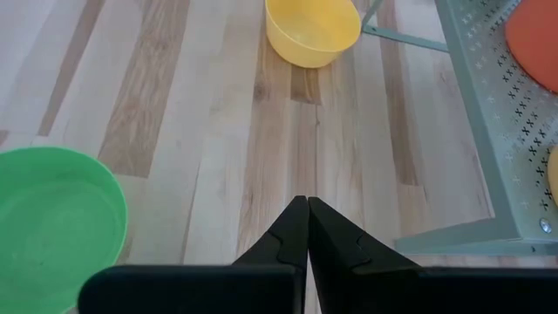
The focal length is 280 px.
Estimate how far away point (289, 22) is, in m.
0.37
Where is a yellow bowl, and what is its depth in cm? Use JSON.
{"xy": [312, 25], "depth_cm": 38.2}
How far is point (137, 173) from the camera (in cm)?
25.9
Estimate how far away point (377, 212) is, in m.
0.31
